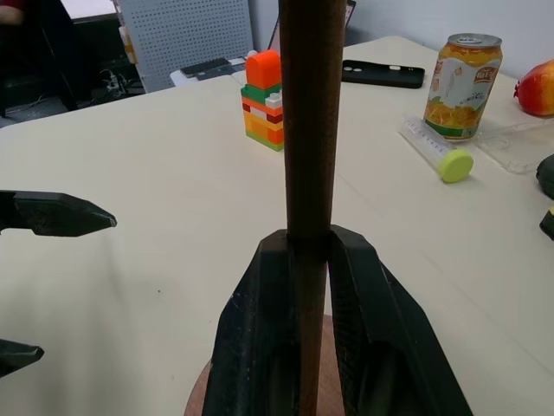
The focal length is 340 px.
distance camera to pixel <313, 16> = 2.5 in
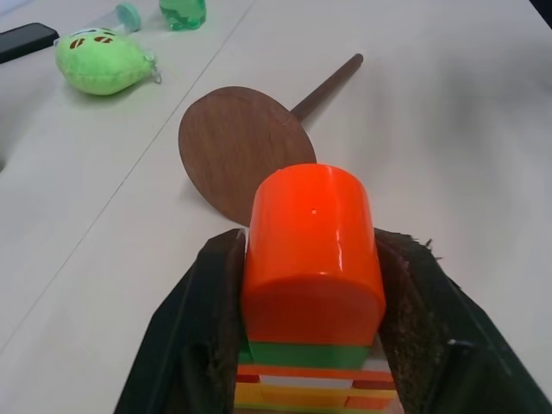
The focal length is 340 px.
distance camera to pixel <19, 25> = 20.0 in
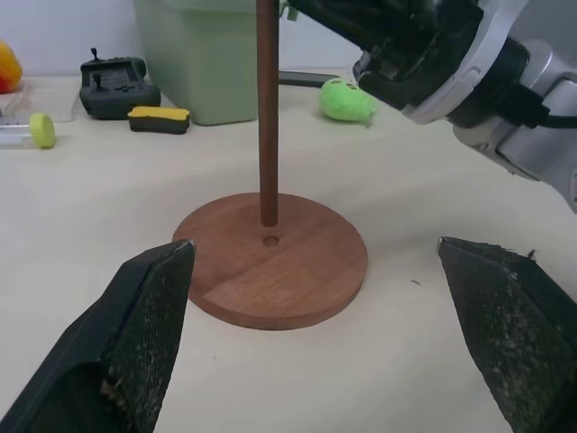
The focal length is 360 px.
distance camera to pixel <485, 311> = 3.1 in
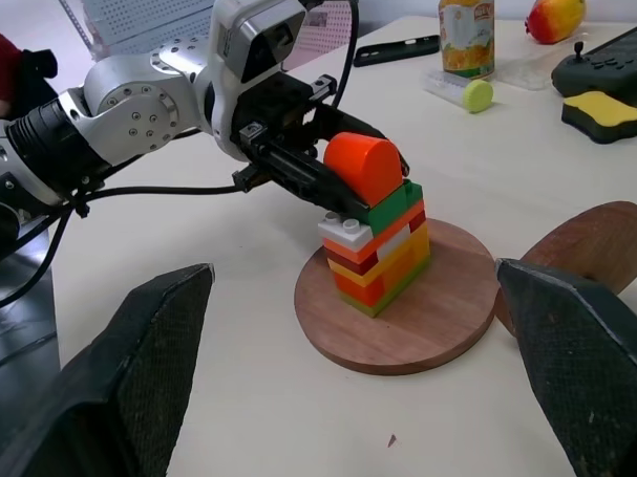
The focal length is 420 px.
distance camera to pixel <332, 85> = 10.8 in
